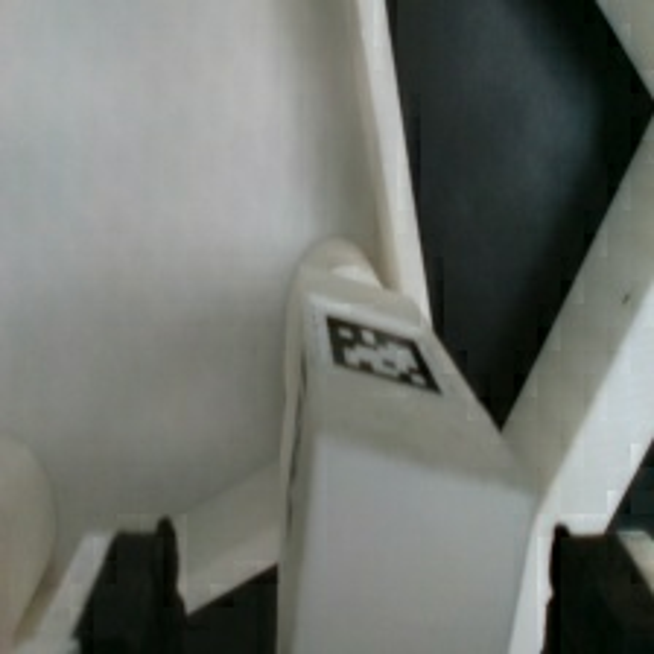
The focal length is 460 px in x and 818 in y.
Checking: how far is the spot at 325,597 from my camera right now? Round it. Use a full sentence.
Looking through the camera, the spot at 325,597 is about 0.06 meters away.
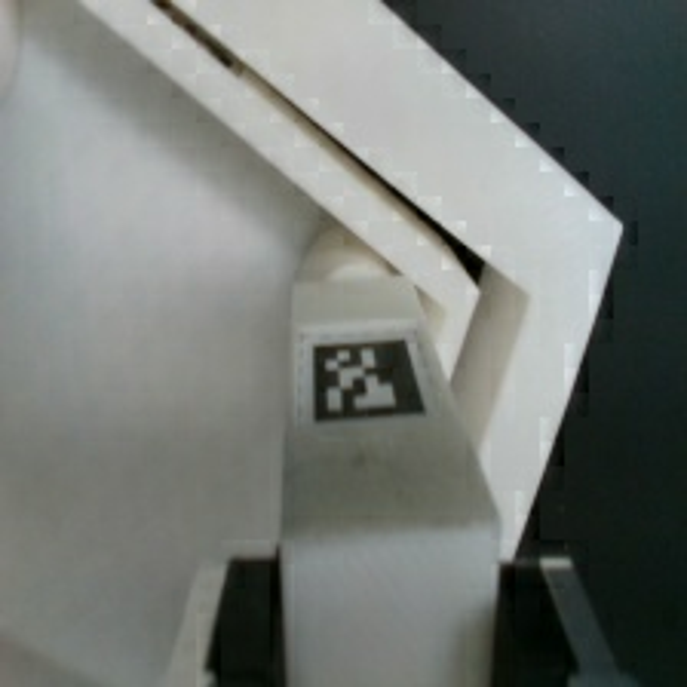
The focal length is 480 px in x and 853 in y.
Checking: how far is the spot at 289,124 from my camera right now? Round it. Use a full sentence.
Looking through the camera, the spot at 289,124 is about 0.12 meters away.
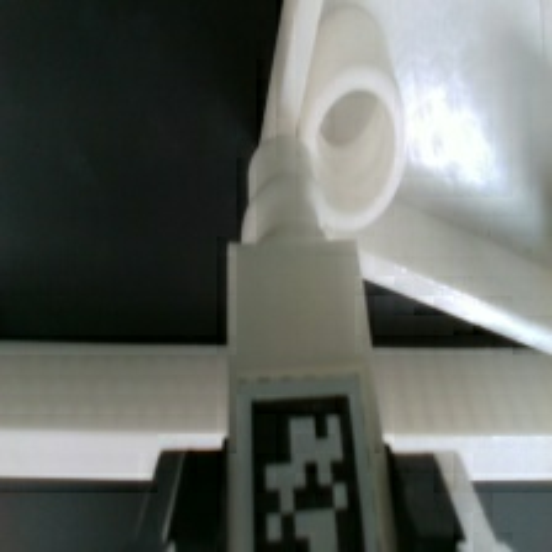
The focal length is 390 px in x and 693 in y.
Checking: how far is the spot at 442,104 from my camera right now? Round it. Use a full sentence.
Looking through the camera, the spot at 442,104 is about 0.14 meters away.
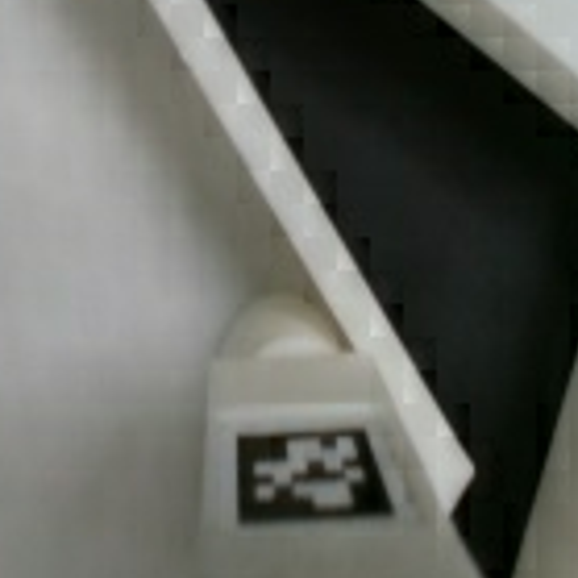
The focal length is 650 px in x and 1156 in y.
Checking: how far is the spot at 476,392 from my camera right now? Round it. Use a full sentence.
Looking through the camera, the spot at 476,392 is about 0.16 meters away.
